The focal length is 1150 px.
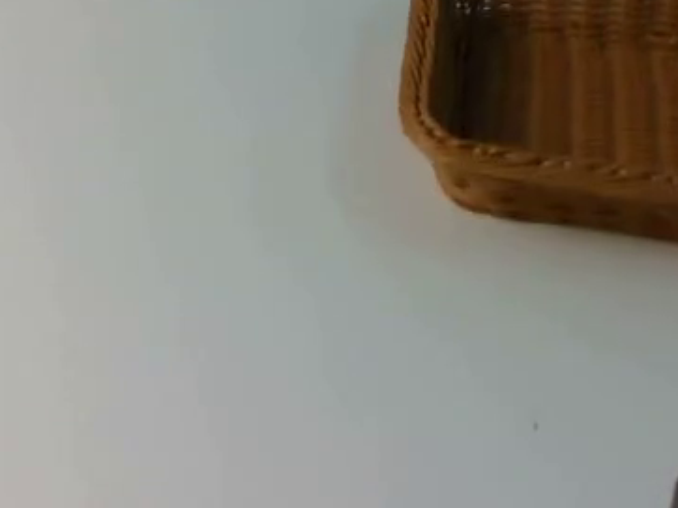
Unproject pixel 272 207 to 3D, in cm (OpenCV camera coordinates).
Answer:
(-3.6, -2.5, 61.5)

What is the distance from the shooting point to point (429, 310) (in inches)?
22.76

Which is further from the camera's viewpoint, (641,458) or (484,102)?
(484,102)

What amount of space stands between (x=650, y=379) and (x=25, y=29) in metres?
0.416

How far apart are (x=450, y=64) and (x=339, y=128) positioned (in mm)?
73

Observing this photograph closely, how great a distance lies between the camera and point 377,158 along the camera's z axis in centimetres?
64.3

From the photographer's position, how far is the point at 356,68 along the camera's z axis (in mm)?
690

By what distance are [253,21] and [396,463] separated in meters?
0.316

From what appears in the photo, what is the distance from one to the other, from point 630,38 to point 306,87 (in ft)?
0.656

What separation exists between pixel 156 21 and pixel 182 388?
269 millimetres

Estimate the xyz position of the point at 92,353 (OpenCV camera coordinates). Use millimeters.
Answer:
(-117, 47, 548)

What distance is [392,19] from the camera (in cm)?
72.1

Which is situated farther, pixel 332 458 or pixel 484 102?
pixel 484 102

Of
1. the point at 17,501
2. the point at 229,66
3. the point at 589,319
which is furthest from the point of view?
the point at 229,66

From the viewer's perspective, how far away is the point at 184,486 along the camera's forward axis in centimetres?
50.7

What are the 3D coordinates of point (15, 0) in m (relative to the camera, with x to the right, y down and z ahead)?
(-0.201, -0.157, 0.710)

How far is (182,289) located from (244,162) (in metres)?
0.094

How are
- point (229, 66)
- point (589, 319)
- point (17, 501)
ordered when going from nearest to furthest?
1. point (17, 501)
2. point (589, 319)
3. point (229, 66)

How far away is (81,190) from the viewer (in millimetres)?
614

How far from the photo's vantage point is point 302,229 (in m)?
0.607

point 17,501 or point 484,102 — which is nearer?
point 17,501

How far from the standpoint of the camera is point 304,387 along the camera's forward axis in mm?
544

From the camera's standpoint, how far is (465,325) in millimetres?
574
